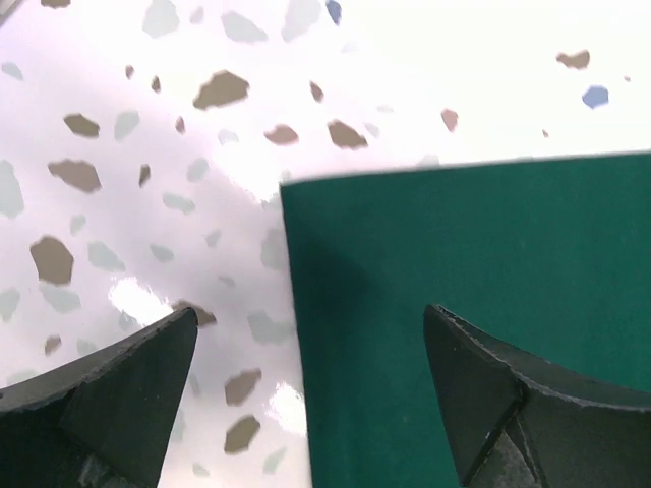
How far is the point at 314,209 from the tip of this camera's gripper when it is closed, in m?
0.053

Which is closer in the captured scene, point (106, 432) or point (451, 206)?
point (106, 432)

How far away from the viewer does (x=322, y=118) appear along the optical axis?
180 mm

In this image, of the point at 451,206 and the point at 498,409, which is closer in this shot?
the point at 498,409

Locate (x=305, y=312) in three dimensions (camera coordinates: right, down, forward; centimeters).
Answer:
(-1.2, 3.0, 18.3)

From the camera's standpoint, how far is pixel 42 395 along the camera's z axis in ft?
0.240

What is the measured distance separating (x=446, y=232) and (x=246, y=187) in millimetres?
96

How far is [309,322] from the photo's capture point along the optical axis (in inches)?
7.22

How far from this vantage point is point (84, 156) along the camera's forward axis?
166mm

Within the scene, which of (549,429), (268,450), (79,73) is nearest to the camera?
(549,429)

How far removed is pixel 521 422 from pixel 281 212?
129 mm

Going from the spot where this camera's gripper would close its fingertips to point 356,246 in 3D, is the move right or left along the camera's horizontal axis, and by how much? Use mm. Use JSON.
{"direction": "right", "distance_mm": 20}

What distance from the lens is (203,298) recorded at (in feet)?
0.576

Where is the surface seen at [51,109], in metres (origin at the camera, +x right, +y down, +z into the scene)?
(-0.117, -0.057, 0.163)

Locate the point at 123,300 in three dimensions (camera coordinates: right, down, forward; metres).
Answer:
(-0.090, 0.023, 0.171)

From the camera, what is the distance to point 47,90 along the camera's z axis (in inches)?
6.38

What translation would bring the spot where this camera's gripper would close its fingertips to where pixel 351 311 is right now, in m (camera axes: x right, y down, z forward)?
(0.017, 0.006, 0.038)

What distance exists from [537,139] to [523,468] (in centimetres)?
16.8

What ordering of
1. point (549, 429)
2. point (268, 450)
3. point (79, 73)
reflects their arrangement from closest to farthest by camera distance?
point (549, 429)
point (79, 73)
point (268, 450)

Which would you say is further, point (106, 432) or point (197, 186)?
point (197, 186)

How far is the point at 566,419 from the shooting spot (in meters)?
0.062

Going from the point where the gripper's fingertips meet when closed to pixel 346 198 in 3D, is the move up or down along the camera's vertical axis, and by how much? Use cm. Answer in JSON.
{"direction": "up", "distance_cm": 4.7}

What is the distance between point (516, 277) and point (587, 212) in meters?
0.051

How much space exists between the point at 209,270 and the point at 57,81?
100mm

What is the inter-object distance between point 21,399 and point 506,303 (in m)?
0.192

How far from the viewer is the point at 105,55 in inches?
6.49

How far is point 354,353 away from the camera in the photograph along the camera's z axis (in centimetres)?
18.7
